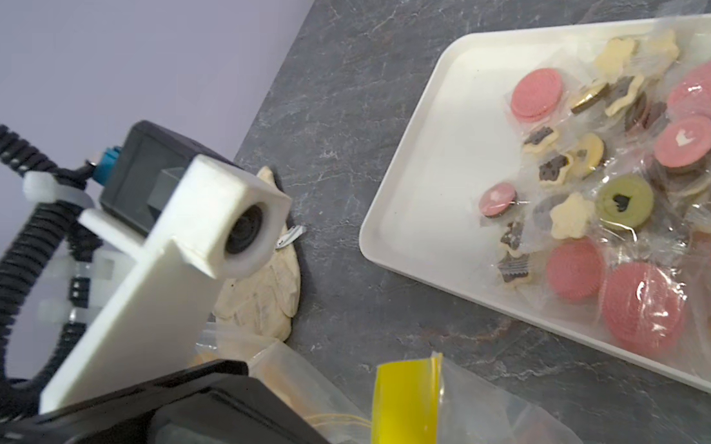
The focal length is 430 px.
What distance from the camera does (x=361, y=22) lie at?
0.617m

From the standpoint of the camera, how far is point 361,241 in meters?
0.394

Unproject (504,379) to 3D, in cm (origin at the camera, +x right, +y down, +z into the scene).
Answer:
(10.4, 10.2, 28.0)

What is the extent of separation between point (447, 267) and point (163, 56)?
51.8 centimetres

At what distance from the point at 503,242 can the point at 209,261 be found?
0.816 feet

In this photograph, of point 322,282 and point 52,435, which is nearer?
point 52,435

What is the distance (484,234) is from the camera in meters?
0.335

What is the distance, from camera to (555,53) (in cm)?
35.8

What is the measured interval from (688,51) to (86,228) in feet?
1.126

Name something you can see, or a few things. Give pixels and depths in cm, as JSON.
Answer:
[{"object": "white tray", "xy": [407, 223], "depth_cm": 39.5}]

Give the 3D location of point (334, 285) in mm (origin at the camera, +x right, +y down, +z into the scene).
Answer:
(-17, 59, 432)

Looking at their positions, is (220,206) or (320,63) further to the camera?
(320,63)

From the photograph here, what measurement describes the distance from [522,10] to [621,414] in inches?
14.13

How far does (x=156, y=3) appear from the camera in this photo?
2.166 feet

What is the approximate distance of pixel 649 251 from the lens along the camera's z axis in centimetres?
21.7

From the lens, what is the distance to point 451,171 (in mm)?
386

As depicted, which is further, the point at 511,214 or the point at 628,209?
the point at 511,214

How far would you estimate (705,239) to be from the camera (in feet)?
0.663
